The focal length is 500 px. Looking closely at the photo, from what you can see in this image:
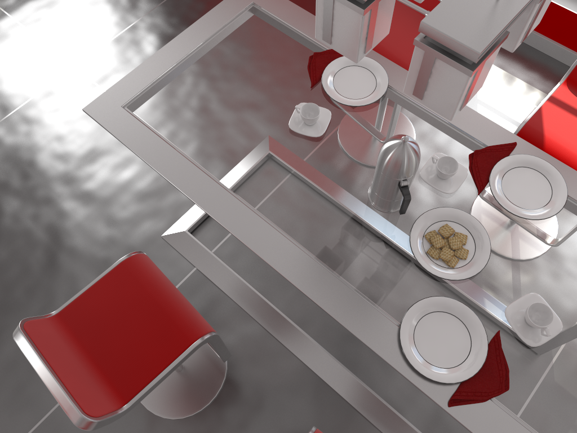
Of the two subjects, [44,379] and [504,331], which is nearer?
[504,331]

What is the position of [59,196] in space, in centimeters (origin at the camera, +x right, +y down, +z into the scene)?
(-120, -11, 262)

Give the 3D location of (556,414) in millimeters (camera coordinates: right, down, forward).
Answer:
(623, 461, 1162)

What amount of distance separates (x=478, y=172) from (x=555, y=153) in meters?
0.54

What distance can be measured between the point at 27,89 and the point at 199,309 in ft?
5.76

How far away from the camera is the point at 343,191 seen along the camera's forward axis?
1445 mm

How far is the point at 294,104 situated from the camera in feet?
5.23

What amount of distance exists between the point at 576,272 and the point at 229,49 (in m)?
1.26

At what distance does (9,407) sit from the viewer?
7.08ft

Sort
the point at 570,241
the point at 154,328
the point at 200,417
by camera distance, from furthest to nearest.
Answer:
the point at 200,417
the point at 154,328
the point at 570,241

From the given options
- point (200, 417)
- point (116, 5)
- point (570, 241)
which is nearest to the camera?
point (570, 241)

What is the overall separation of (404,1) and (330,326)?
1724 millimetres

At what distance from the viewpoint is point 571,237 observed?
53.6 inches

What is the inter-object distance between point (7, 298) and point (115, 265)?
3.58 ft

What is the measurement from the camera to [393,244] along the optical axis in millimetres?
1365

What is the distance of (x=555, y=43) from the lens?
114 inches

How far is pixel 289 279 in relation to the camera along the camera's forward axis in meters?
1.33

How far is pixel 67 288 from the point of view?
2394 mm

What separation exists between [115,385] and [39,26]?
2.66m

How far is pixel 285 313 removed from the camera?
2.31 metres

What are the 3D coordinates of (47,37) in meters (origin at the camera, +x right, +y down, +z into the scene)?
(-1.52, -1.13, 3.15)

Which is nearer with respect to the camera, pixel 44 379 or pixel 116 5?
pixel 44 379

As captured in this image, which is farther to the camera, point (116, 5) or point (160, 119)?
point (116, 5)
